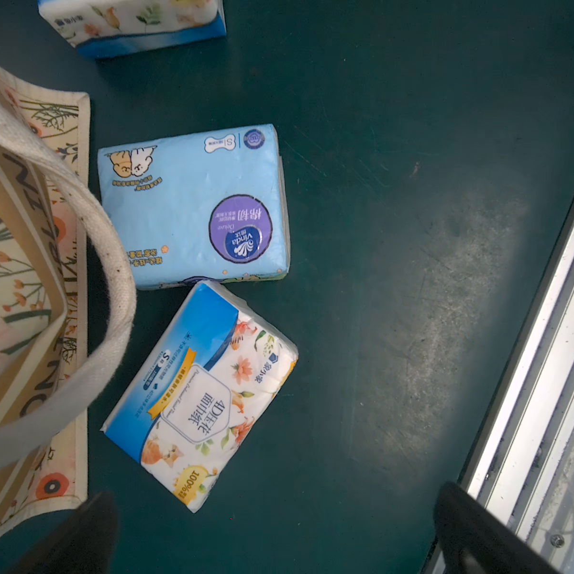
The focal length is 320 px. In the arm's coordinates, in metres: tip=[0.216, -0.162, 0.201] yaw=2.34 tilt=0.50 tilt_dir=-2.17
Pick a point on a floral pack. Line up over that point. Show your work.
Floral pack: pixel (216, 369)
Where the gripper would land: (297, 367)
Gap right in the picture ≈ -0.052 m
Gap up in the picture ≈ 0.011 m
Picture right, in the arm's axes = (cos(yaw), sin(yaw)) = (cos(2.34), sin(2.34)) = (-0.696, 0.718)
Picture up, in the arm's axes = (-sin(yaw), cos(yaw)) = (-0.718, -0.696)
Move = gap right × picture right + gap up × picture up = -0.052 × (-0.696, 0.718) + 0.011 × (-0.718, -0.696) = (0.028, -0.045) m
New position = tip + move = (0.216, -0.162) + (0.028, -0.045) = (0.244, -0.207) m
Distance to move = √(0.028² + (-0.045)²) = 0.053 m
Already lined up (within 0.02 m)? 0.053 ≥ 0.02, so no
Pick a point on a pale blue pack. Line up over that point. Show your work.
Pale blue pack: pixel (193, 192)
Where the gripper would land: (297, 367)
Gap right in the picture ≈ -0.072 m
Gap up in the picture ≈ 0.128 m
Picture right, in the arm's axes = (cos(yaw), sin(yaw)) = (cos(2.34), sin(2.34)) = (-0.696, 0.718)
Picture up, in the arm's axes = (-sin(yaw), cos(yaw)) = (-0.718, -0.696)
Move = gap right × picture right + gap up × picture up = -0.072 × (-0.696, 0.718) + 0.128 × (-0.718, -0.696) = (-0.042, -0.141) m
New position = tip + move = (0.216, -0.162) + (-0.042, -0.141) = (0.174, -0.303) m
Distance to move = √((-0.042)² + (-0.141)²) = 0.147 m
Already lined up (within 0.02 m)? 0.147 ≥ 0.02, so no
